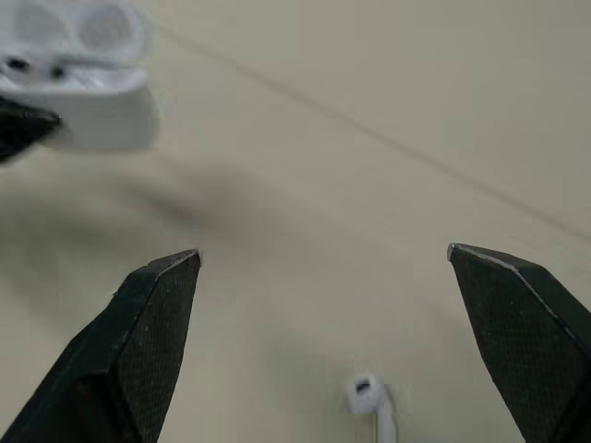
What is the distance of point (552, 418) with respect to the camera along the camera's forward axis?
62 mm

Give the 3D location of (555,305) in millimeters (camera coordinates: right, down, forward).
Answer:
(46, 15, 63)

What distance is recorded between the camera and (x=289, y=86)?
11.39 inches

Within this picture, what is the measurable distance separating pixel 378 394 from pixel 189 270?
0.310 ft

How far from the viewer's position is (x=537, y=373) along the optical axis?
2.58 inches

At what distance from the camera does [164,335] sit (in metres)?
0.074

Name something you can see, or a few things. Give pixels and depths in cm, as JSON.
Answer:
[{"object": "loose earbud", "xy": [367, 404], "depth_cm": 14.1}]

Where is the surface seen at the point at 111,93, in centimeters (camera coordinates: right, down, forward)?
(-6.6, -4.6, 12.5)

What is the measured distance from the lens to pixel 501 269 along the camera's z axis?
3.00 inches

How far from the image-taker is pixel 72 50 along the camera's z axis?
124 mm

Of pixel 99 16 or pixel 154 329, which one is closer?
pixel 154 329

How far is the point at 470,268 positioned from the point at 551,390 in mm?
34

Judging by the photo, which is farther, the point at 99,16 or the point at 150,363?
the point at 99,16

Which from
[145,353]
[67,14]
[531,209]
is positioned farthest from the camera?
[531,209]

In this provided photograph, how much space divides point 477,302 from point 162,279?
74 millimetres

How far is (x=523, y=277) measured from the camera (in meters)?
0.070

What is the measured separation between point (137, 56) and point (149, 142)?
3.5 cm

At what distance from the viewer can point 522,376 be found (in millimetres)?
70
